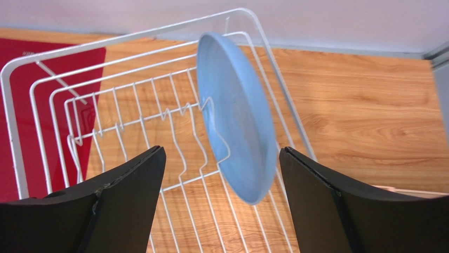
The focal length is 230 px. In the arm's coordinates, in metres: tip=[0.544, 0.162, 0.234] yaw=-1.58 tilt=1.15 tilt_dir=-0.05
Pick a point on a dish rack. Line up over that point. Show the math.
Dish rack: pixel (147, 109)
Where the gripper would land: (209, 172)
Gap right in the picture ~ -0.103 m
Gap up in the picture ~ 0.101 m
Picture right, in the arm's axes = (cos(yaw), sin(yaw)) = (cos(-1.58), sin(-1.58)) = (-0.009, -1.000)
Picture up, in the arm's axes = (-sin(yaw), cos(yaw)) = (1.000, -0.009)
Move = gap right * picture right + gap up * picture up = -0.103 * (-0.009, -1.000) + 0.101 * (1.000, -0.009) = (0.102, 0.102) m
Target = tip + move = (0.544, 0.162) + (0.102, 0.102) = (0.646, 0.264) m
Distance to move = sqrt(0.102**2 + 0.102**2) = 0.144 m
Lined up to begin with (within 0.02 m)? 0.144 >= 0.02, so no
